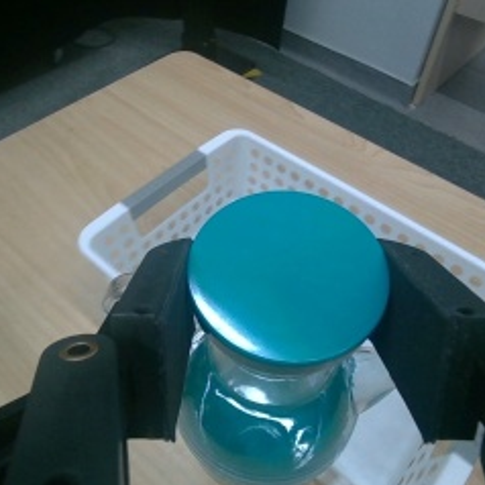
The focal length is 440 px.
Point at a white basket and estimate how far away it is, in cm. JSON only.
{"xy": [237, 168], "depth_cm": 39.7}
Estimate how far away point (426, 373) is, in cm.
7.6
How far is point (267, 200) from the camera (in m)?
0.096
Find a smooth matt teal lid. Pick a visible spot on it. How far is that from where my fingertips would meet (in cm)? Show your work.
Where the fingertips would meet: at (278, 270), depth: about 11.2 cm
Smooth matt teal lid: at (288, 270), depth: about 8.6 cm
Ahead = object depth - fingertip depth = 8.6 - 11.2 = -2.6 cm
Right of the fingertips: about 0.0 cm
Down from the fingertips: about -0.2 cm
Distance = sqrt(ahead^2 + right^2 + down^2) = sqrt((-2.6)^2 + 0.0^2 + (-0.2)^2) = 2.6 cm
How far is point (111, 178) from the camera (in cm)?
44.6
